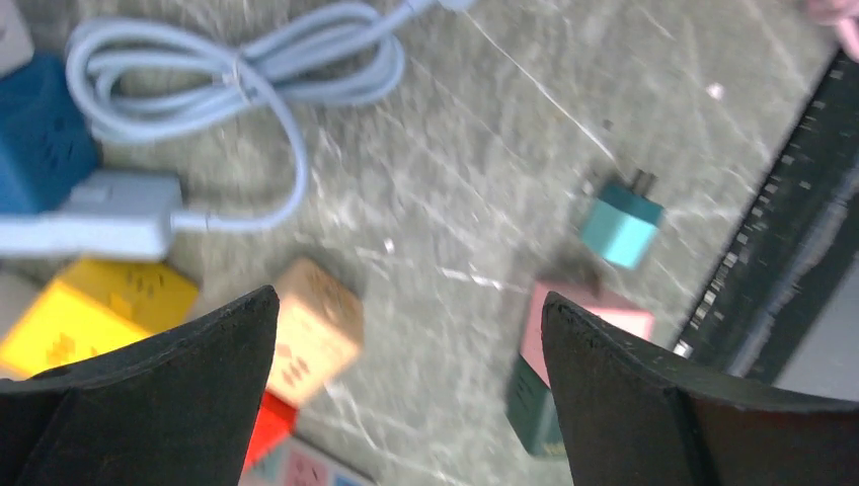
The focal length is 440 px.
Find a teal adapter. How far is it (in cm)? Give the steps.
Pixel: (621, 225)
Endpoints: (597, 200), (657, 231)
Span in pixels = √((657 − 597)² + (231 − 200)²) = 68 px
True span ≈ 4.2 cm
Distance = focal length × true span ÷ span in pixels = 440 × 4.2 ÷ 68 = 27.2 cm
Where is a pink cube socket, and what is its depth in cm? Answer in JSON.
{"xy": [607, 304], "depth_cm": 28.4}
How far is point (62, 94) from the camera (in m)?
0.210
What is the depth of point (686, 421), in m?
0.066
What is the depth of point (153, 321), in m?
0.229
